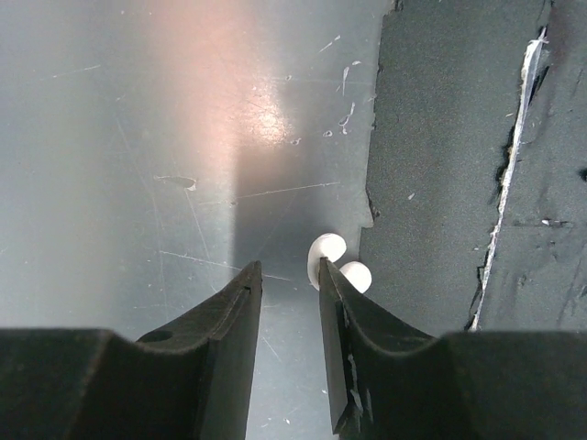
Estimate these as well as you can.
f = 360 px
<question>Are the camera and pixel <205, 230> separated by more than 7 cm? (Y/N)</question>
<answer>Y</answer>
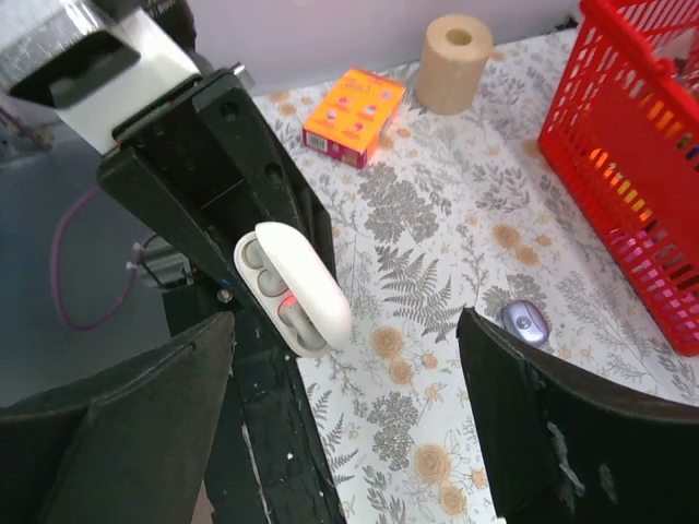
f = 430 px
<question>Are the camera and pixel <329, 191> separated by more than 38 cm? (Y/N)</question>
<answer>Y</answer>
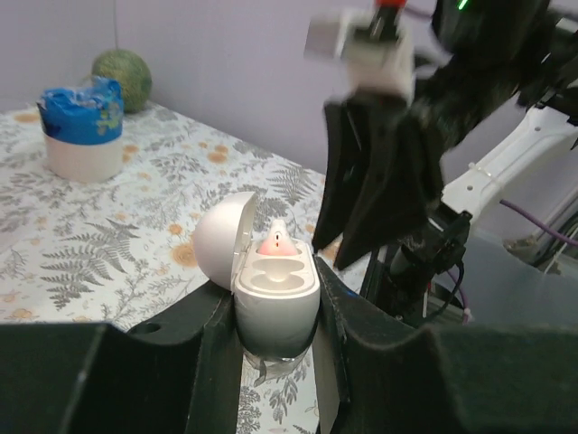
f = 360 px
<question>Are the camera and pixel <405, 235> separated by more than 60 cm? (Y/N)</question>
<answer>N</answer>
